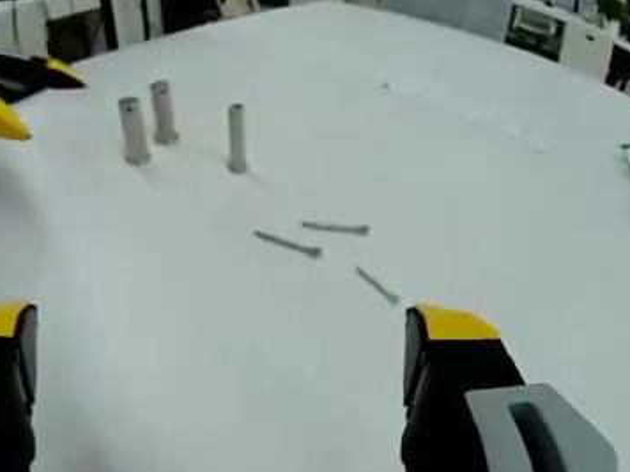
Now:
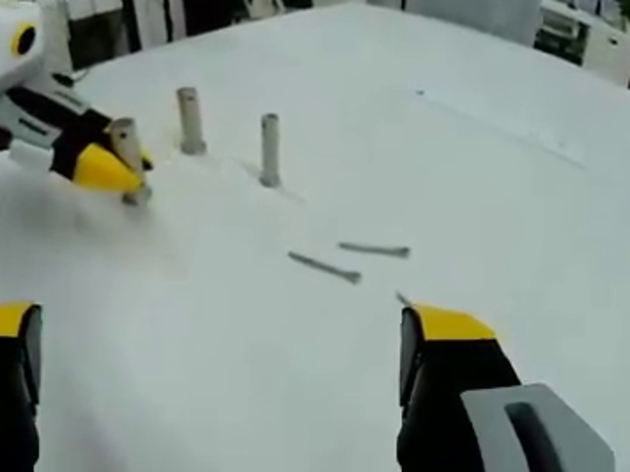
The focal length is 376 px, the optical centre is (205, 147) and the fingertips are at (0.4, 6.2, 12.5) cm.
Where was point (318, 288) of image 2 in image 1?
[284, 268]
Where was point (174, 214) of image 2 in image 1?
[148, 202]
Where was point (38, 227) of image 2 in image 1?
[20, 216]
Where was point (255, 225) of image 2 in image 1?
[225, 210]
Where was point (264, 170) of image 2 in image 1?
[232, 157]
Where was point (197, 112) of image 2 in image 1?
[169, 104]
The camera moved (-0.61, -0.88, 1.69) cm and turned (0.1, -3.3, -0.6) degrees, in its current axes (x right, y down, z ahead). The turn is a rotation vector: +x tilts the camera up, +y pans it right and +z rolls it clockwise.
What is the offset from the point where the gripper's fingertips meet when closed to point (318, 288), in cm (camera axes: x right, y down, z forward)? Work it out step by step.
Match in image 1: (284, 268)
Lens distortion: too large to triangulate
Depth by eye ≈ 22.1 cm
Right of the camera ≈ 7.2 cm
Down from the camera ≈ 9.0 cm
Offset = (right, down, depth) - fingertips = (7.2, 9.0, 22.1) - (0.4, 6.2, 12.5) = (6.8, 2.8, 9.6) cm
Between the fingers? no
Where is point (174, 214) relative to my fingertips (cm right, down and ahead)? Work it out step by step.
Match in image 1: (148, 202)
Lens distortion: too large to triangulate
Depth by eye ≈ 29.7 cm
Right of the camera = (x - centre x) * depth / focal length = (174 - 205) * 29.7 / 376 = -2.4 cm
Down from the camera = (y - centre y) * depth / focal length = (214 - 147) * 29.7 / 376 = 5.3 cm
Offset = (right, down, depth) - fingertips = (-2.4, 5.3, 29.7) - (0.4, 6.2, 12.5) = (-2.8, -0.9, 17.2) cm
Between the fingers? no
